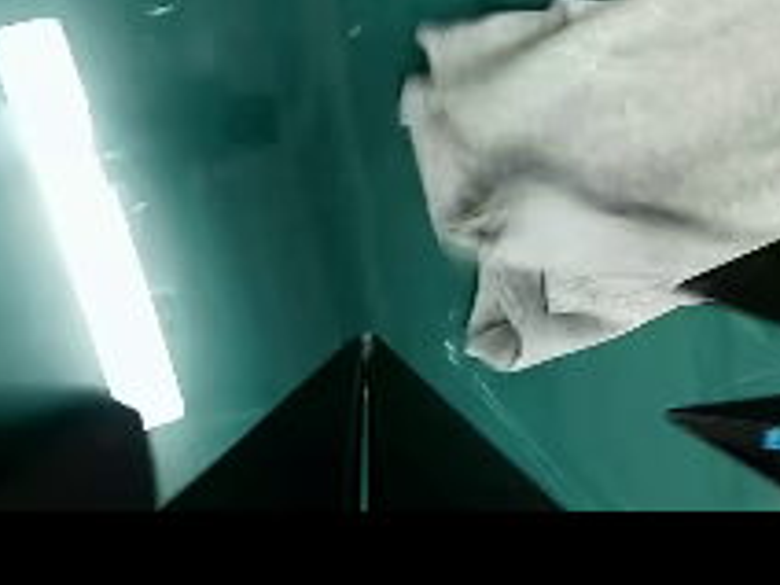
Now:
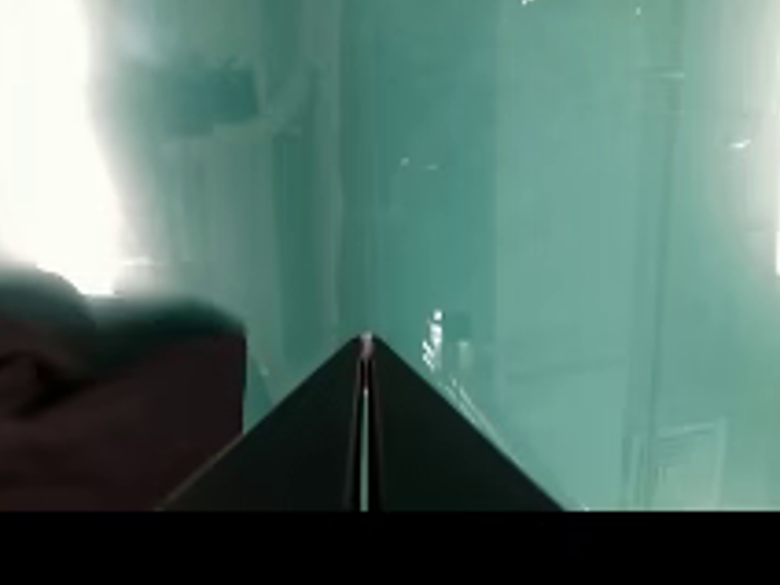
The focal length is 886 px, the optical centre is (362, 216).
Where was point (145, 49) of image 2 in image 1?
out of view
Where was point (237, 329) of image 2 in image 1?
[127, 414]
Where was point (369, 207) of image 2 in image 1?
[237, 271]
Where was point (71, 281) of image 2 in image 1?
out of view
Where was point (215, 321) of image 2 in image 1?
[102, 411]
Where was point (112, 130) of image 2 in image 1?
out of view
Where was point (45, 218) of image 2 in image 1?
out of view
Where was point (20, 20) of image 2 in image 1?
out of view
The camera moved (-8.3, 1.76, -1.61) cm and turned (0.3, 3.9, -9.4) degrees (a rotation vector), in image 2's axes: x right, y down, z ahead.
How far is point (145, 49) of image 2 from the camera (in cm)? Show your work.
In image 1: out of view, so can't triangulate
Depth ≈ 34.4 cm
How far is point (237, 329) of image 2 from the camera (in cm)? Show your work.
In image 1: (127, 414)
Lens distortion: small
Corrected for the turn = (127, 414) rotated by (-0.3, -3.9, 9.4) degrees = (31, 376)
Shift in x = 31 - 237 = -206 px
Pixels from centre = 31 - 362 = -331 px
Depth = (focal length * move right - pixels from centre * move ahead) / shift = (886 * (-8.3) - (-331) * (-1.61)) / (-206) = (-7353.8 - 532.91) / (-206) = -7886.71 / (-206) = 38.3 cm
